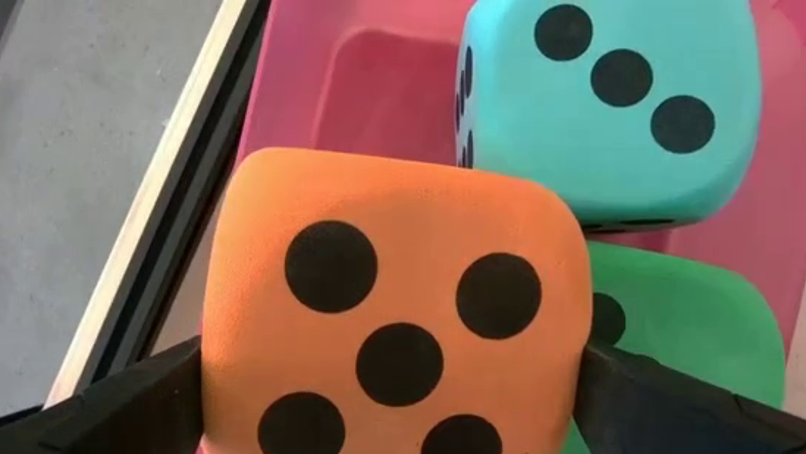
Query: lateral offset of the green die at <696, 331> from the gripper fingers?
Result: right by 7.9 centimeters
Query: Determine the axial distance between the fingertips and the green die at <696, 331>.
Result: 1.2 centimeters
